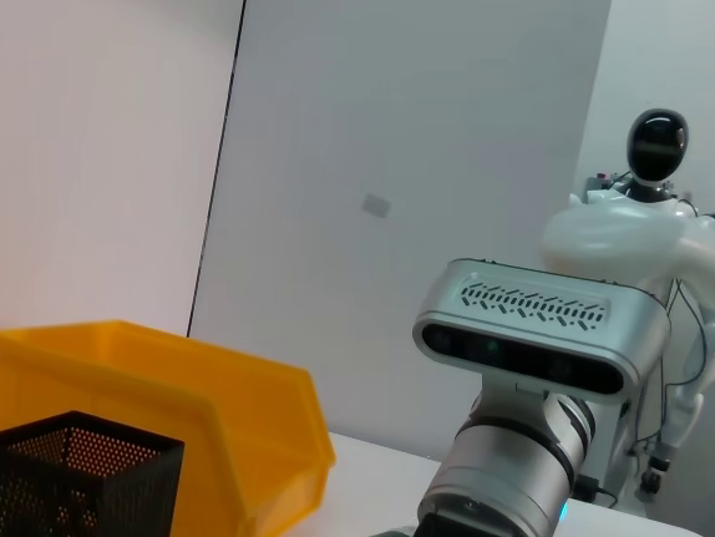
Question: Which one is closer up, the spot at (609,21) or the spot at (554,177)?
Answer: the spot at (554,177)

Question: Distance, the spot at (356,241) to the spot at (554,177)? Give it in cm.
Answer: around 22.3 cm

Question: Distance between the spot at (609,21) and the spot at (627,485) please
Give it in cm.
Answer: around 152.4 cm

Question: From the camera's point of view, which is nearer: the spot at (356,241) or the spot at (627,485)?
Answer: the spot at (356,241)

